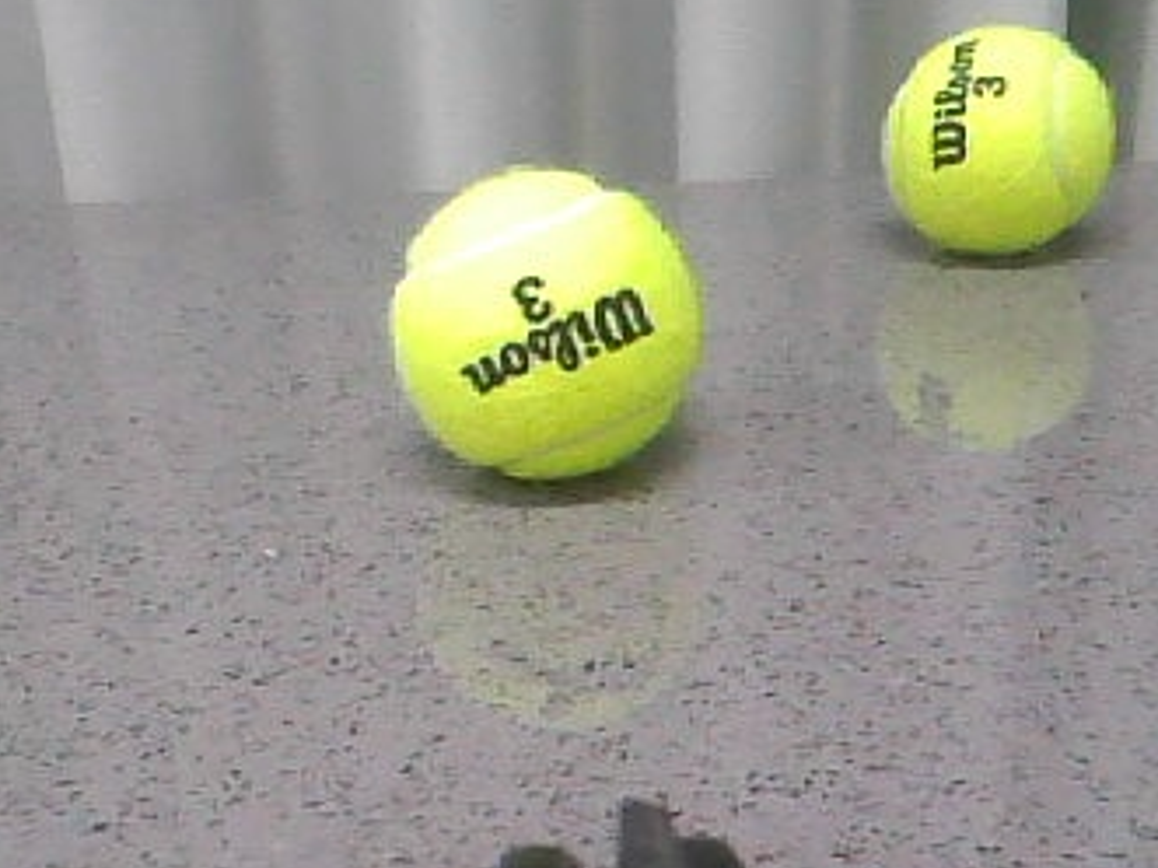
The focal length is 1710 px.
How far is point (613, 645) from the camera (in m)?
0.32
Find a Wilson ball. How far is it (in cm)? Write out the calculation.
Pixel: (544, 323)
Endpoints: (502, 475), (591, 180)
Size in pixels = sqrt((591 - 502)^2 + (475 - 180)^2) = 308 px
True size ≈ 6.6 cm
Depth = focal length * true size / size in pixels = 1710 * 6.6 / 308 = 36.6 cm
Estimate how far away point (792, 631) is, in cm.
32.1
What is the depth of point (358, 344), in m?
0.49
